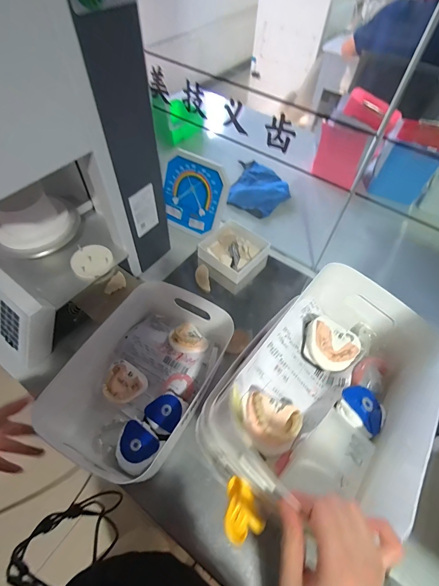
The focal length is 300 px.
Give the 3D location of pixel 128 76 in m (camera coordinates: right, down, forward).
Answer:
(-0.132, -0.311, 0.433)

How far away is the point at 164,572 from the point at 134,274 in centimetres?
53.7

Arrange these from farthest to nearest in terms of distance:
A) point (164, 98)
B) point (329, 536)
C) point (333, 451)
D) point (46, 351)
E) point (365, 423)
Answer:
point (164, 98), point (46, 351), point (365, 423), point (333, 451), point (329, 536)

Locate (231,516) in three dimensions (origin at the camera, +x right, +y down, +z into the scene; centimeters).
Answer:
(1.2, 22.7, 30.5)

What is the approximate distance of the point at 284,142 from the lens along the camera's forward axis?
586mm

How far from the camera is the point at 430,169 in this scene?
2.577 feet

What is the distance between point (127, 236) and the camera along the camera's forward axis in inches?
24.29

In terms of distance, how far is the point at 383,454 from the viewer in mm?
358

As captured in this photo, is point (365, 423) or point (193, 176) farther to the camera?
point (193, 176)

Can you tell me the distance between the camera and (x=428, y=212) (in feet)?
2.925

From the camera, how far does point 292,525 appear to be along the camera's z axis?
23.2 centimetres

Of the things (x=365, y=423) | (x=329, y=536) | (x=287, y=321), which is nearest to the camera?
(x=329, y=536)

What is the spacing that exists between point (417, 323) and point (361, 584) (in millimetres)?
337

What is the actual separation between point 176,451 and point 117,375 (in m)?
0.170

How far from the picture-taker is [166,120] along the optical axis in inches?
39.24

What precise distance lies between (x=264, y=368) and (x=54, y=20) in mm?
485

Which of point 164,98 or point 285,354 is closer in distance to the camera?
point 285,354

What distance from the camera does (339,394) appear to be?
41.0cm

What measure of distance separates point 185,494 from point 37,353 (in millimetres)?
369

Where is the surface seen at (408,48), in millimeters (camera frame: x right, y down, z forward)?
(907, -1172, 1442)

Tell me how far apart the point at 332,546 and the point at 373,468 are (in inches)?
7.02

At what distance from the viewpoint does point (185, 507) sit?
1.599ft
